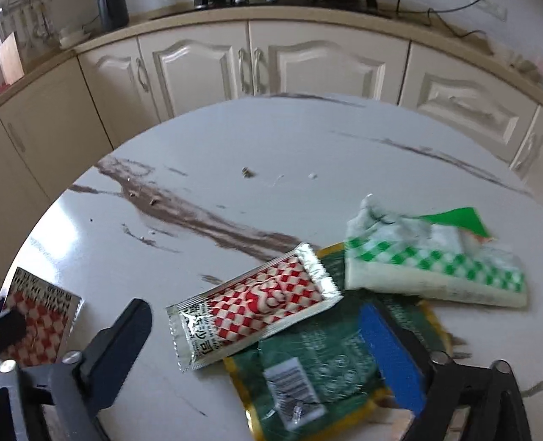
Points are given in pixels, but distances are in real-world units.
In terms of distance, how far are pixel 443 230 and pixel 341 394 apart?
11.1 centimetres

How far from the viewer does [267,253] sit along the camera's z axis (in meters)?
0.151

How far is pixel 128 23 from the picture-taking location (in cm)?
84.9

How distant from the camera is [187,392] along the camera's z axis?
100 millimetres

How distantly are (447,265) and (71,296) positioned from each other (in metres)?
0.223

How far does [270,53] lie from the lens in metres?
0.589

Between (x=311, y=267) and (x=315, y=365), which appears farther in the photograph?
(x=311, y=267)

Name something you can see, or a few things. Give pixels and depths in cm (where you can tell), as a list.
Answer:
- clamped packet (41, 321)
- crumpled green-and-white checked bag (435, 266): 12.0 cm
- long glossy red-checked sachet (257, 309): 11.7 cm
- flat dark green pouch (312, 385): 9.7 cm

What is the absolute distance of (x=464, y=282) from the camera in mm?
114

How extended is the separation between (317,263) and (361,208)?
5.2cm

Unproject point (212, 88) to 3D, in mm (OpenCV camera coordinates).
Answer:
(-176, -413, 727)

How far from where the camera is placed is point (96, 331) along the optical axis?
11.6cm

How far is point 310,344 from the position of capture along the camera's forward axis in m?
0.109

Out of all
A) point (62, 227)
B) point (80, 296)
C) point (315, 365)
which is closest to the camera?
point (315, 365)

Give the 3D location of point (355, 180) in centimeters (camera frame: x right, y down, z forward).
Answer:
(6.3, -3.0, 18.9)

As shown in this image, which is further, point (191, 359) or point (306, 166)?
point (306, 166)

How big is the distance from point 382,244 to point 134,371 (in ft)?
0.481

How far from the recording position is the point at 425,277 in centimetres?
11.7
